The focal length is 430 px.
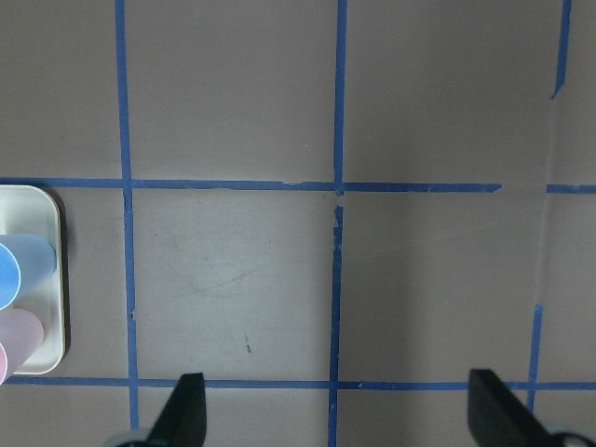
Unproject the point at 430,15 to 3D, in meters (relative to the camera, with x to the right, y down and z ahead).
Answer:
(0.141, -0.228, 0.467)

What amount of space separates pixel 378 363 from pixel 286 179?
9.72 inches

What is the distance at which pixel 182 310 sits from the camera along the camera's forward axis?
510mm

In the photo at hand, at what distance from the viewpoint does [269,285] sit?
19.94 inches

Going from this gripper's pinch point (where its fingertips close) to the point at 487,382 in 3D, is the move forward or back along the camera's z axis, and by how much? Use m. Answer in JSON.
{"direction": "back", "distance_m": 0.027}

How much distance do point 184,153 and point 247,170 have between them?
0.072 metres

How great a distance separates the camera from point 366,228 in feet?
1.634

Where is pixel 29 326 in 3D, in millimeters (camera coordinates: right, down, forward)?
(-303, 113, 482)

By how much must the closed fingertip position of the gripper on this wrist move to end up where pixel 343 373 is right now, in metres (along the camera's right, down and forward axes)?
(0.039, 0.122, 0.361)

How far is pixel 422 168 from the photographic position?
1.605 feet

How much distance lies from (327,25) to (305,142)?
12.6 centimetres

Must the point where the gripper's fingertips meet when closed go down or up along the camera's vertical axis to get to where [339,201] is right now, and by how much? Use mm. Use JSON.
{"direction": "up", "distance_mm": 85}

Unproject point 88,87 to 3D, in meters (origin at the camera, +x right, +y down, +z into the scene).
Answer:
(-0.234, -0.152, 0.474)

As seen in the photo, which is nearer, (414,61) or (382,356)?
(414,61)

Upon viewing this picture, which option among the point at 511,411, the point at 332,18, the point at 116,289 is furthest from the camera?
the point at 116,289

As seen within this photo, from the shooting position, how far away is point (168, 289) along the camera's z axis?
506 mm

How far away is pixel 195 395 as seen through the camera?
132 millimetres

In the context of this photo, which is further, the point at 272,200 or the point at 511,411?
the point at 272,200

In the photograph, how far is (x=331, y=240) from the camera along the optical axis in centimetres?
50.0

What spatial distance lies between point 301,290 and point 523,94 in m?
0.333

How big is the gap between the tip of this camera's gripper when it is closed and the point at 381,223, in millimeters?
352

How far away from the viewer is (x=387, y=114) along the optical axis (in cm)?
48.1

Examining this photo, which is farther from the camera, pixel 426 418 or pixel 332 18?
pixel 426 418

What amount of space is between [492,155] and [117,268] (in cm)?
44.8

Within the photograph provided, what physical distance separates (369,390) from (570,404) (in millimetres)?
250

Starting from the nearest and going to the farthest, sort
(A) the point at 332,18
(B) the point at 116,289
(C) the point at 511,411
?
(C) the point at 511,411, (A) the point at 332,18, (B) the point at 116,289

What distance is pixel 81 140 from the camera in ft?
1.581
